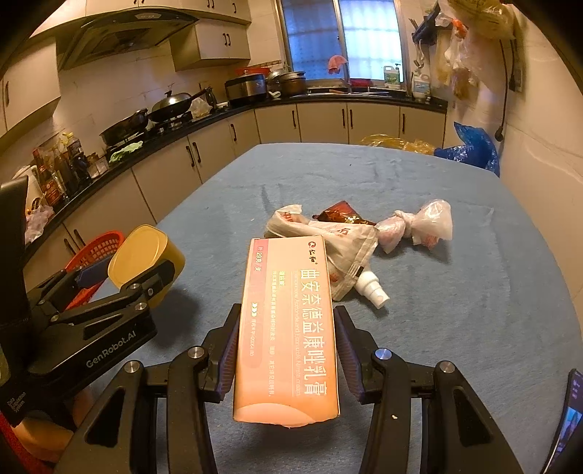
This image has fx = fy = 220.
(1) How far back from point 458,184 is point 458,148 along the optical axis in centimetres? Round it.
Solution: 22
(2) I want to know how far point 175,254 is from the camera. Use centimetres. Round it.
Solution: 17
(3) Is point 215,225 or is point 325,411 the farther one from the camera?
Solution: point 215,225
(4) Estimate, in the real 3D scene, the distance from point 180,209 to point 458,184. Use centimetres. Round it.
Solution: 54
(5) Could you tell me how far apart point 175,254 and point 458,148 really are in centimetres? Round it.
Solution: 87
